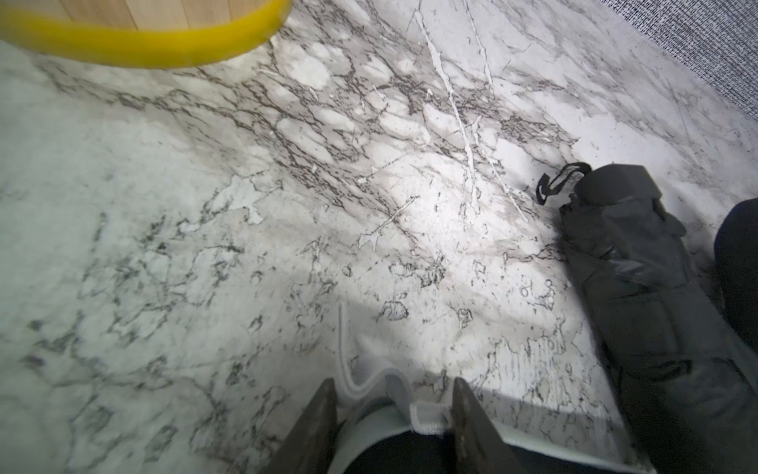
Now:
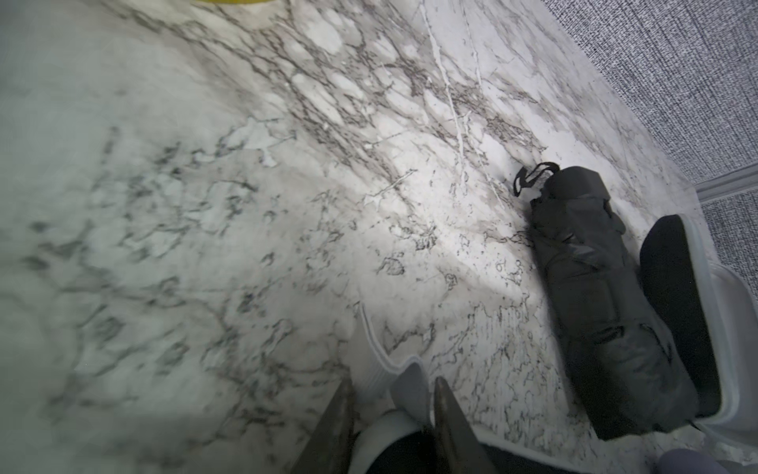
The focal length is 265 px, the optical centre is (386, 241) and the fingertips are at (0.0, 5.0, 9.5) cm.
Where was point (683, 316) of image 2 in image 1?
out of view
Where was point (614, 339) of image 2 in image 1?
[679, 376]
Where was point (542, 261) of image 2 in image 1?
[578, 277]
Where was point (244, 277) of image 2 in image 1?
[232, 346]
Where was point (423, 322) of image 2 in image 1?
[433, 370]
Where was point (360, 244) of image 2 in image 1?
[356, 291]
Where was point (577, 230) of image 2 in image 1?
[618, 242]
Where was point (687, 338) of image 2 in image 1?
out of view
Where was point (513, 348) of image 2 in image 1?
[547, 387]
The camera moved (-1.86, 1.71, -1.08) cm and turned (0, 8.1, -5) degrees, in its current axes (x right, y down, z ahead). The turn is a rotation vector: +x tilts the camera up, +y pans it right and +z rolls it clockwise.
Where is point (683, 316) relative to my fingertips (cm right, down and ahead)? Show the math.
Match in image 1: out of view, so can't triangulate
Depth: about 21.5 cm
Right of the camera: about 24.1 cm
Down from the camera: about 5.7 cm
From the fingertips = (right, down, depth) - fingertips = (24.1, 5.7, 21.5) - (0.0, 5.0, 9.5) = (24.1, 0.7, 12.0) cm
If I closed now, would that point be between the fingertips? no
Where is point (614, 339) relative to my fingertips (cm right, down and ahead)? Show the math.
Match in image 1: (679, 376)
Lens distortion: small
Without the rotation = (679, 376) rotated by (0, -8.1, 5) degrees = (596, 380)
Shift in y = 380 - 339 = 41 px
Pixels from centre = 380 - 241 = 139 px
Depth = (focal length * move down - pixels from centre * move ahead) / shift = (265 * 1.71 - 139 * (-1.08)) / 41 = (453.15 - (-150.12)) / 41 = 603.27 / 41 = 14.7 cm
Right of the camera: about 12.6 cm
Down from the camera: about 5.1 cm
From the fingertips = (right, down, depth) - fingertips = (12.6, 5.1, 14.7) - (0.0, 5.0, 9.5) = (12.6, 0.1, 5.2) cm
If I closed now, would that point be between the fingertips? no
